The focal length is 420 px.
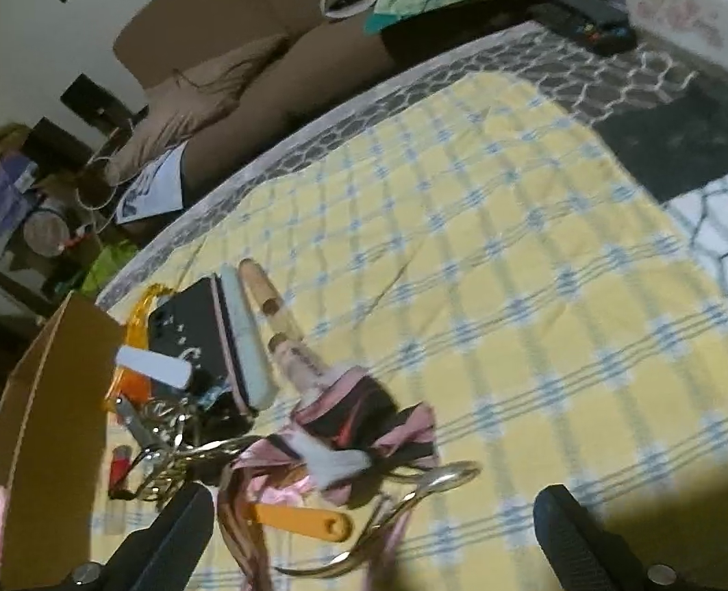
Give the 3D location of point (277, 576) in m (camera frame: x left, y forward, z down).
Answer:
(0.044, 0.172, 0.137)

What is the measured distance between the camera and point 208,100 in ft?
3.14

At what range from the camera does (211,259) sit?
421 millimetres

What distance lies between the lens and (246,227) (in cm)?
40.9

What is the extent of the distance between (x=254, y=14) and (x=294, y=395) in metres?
1.47

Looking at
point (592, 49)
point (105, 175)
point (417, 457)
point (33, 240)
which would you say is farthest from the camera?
point (33, 240)

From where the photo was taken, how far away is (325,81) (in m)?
0.88

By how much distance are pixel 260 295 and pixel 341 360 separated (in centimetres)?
10.4

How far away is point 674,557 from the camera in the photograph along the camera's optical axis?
94 millimetres

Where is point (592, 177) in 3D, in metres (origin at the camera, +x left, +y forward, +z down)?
(-0.132, 0.217, -0.075)

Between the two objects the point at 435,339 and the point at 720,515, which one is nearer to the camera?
the point at 720,515

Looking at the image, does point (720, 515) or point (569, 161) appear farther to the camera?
point (569, 161)

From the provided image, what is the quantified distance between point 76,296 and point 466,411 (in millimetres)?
438

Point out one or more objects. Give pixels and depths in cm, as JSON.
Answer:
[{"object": "pink striped ribbon", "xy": [342, 444], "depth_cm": 18.2}, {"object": "yellow checked cloth", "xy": [520, 292], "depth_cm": 19.9}, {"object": "black case", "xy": [196, 331], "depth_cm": 32.3}, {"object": "brown sofa", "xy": [261, 40], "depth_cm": 117.3}]

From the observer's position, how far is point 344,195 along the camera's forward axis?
34.7 centimetres

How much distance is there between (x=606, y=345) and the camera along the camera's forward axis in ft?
0.52

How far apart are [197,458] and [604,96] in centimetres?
38.8

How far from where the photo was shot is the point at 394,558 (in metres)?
0.15
